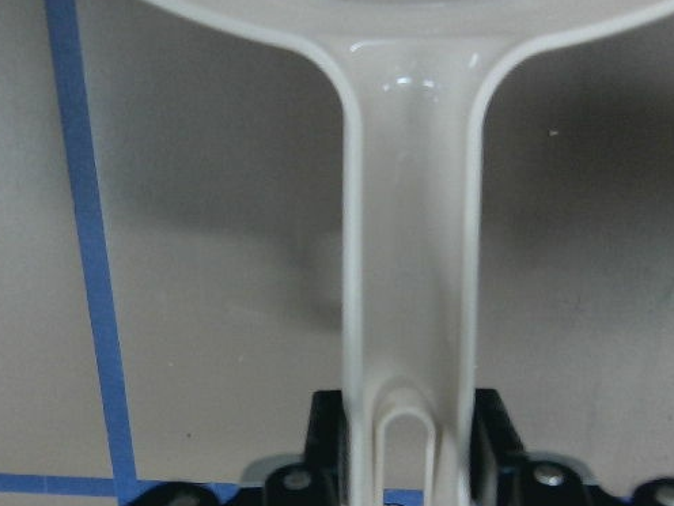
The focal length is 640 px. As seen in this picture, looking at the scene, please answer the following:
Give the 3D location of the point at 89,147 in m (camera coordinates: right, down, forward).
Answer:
(-0.084, -0.036, 0.221)

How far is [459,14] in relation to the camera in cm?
18.8

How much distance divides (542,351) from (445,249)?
0.101m

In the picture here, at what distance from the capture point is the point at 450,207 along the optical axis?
155 mm

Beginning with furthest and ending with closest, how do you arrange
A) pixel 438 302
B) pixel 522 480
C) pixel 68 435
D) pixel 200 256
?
pixel 68 435 > pixel 200 256 > pixel 438 302 > pixel 522 480

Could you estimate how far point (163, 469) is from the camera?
0.866 ft

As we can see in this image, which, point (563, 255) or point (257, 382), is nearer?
point (563, 255)

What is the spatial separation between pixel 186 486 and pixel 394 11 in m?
0.146

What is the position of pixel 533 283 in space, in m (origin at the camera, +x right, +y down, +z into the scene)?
(0.071, 0.011, 0.226)

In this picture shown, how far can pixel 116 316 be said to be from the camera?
0.793 ft

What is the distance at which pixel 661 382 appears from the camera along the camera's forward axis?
0.774 feet

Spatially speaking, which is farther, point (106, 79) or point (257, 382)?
point (257, 382)

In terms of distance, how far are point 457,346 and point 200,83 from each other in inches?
4.84

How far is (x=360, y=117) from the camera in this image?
0.151 metres

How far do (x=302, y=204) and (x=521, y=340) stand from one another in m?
0.095

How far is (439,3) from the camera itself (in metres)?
0.189

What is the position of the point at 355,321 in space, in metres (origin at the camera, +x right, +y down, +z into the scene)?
(0.004, 0.016, 0.151)

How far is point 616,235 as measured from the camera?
0.714ft

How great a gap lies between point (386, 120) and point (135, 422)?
17.0cm

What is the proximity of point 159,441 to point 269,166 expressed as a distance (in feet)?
0.405

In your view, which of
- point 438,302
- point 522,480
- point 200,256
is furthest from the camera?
point 200,256

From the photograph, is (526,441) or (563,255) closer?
(563,255)

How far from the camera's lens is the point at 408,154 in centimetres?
15.8
